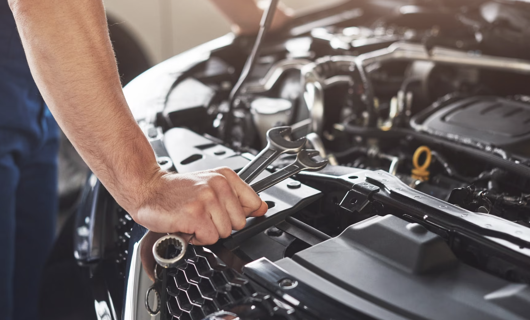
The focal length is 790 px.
Relative to the metal wrench located at column 248, row 175, how far back does the surface at column 280, row 115 sit?
A: 2.6 cm
B: 5.3 cm
C: 21.8 cm
D: 10.7 cm
C: 21.8 cm
The surface at column 179, row 209 vs the surface at column 103, row 262: is the first one farther from the camera?
A: No
B: Yes
A: No
Seen from the camera, which is farther off, the open-end wrench located at column 181, row 240 or the surface at column 430, row 157?
A: the open-end wrench located at column 181, row 240
B: the surface at column 430, row 157
B: the surface at column 430, row 157
distance the open-end wrench located at column 181, row 240 and the metal wrench located at column 248, row 175
A: 3.2 cm
B: 1.8 cm
C: 5.8 cm
D: 10.4 cm
D: 10.4 cm
